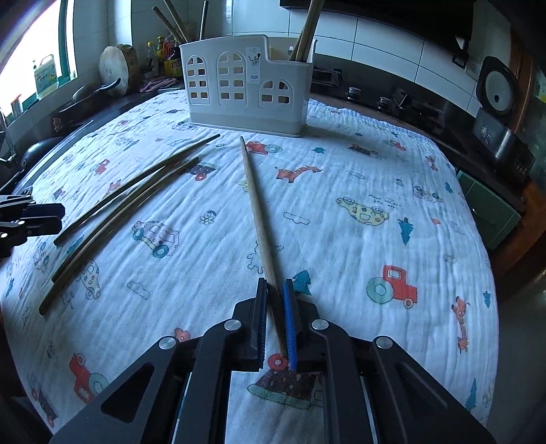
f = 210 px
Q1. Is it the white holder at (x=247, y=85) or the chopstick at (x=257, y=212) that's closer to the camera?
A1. The chopstick, by the look of it.

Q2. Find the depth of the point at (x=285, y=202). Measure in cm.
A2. I'd say 17.8 centimetres.

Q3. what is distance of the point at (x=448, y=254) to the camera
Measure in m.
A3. Around 0.150 metres.

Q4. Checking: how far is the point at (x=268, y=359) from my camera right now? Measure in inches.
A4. Roughly 4.0 inches.

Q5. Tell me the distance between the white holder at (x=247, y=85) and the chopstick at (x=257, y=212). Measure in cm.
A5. approx 18.4 centimetres

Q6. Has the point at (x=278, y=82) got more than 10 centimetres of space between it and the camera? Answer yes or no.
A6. Yes

